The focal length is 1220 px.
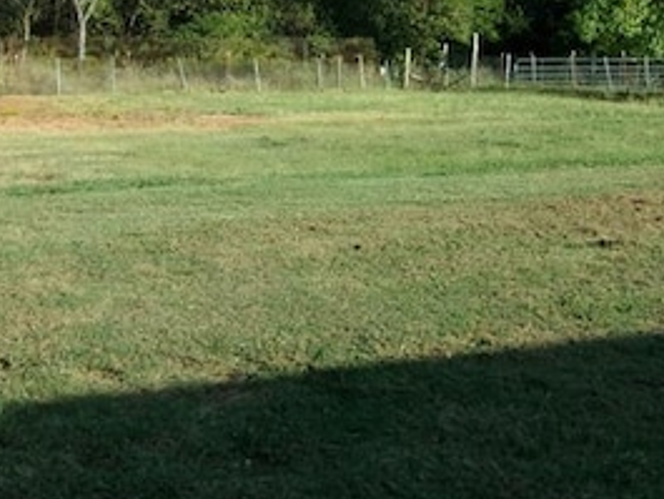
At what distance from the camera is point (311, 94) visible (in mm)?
41824

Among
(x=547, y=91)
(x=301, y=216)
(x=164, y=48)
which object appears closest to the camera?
(x=301, y=216)

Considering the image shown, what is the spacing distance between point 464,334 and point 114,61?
137 feet

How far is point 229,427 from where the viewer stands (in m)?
5.56

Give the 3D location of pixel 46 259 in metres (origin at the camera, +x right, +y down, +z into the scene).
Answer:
(-2.21, 0.06, 9.72)

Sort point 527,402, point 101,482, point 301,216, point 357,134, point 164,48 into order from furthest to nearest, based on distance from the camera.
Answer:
1. point 164,48
2. point 357,134
3. point 301,216
4. point 527,402
5. point 101,482

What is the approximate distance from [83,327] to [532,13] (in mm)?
54376

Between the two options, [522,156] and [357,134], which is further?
[357,134]

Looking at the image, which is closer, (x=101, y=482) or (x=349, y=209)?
(x=101, y=482)

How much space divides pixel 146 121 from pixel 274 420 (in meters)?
23.6

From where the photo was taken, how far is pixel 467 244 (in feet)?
33.2

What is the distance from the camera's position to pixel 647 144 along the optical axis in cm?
2030

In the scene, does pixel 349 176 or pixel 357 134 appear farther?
pixel 357 134

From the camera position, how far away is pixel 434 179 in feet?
50.4

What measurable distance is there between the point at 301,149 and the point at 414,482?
1549 cm

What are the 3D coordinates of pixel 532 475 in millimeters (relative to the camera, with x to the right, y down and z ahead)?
(803, 895, 4916)

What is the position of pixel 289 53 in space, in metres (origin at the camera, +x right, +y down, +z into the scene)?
(-1.83, -8.42, 52.20)

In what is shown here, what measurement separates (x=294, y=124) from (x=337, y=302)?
19160mm

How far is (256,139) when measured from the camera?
22.3 m

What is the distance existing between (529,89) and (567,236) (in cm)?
3614

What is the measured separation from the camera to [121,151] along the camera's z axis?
2008cm

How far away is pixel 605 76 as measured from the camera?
159 ft

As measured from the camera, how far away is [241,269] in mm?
9214
